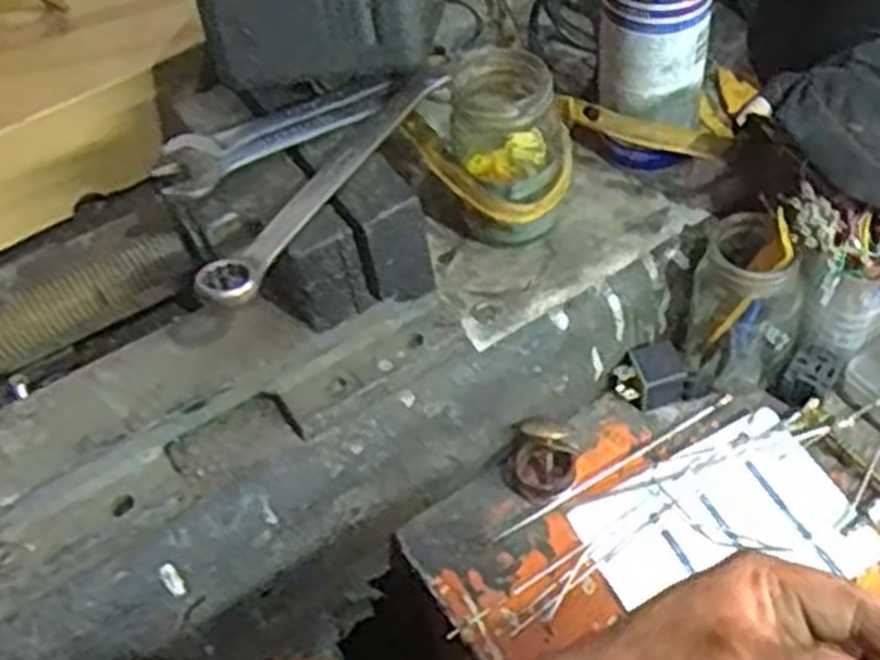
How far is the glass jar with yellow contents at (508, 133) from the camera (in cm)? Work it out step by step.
Edges: (476, 48), (532, 241)
Physical size parallel to the image plane ~ 11.6 cm
Apparent size = sqrt((532 - 476)**2 + (241 - 48)**2) = 201 px
Focal length ~ 960 px
Distance = focal length * physical size / apparent size = 960 * 11.6 / 201 = 55.4 cm
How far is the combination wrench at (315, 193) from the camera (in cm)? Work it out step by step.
Edges: (205, 302), (450, 77)
Physical size parallel to the image plane ~ 16.7 cm
Apparent size = sqrt((450 - 205)**2 + (302 - 77)**2) = 333 px
Distance = focal length * physical size / apparent size = 960 * 16.7 / 333 = 48.1 cm
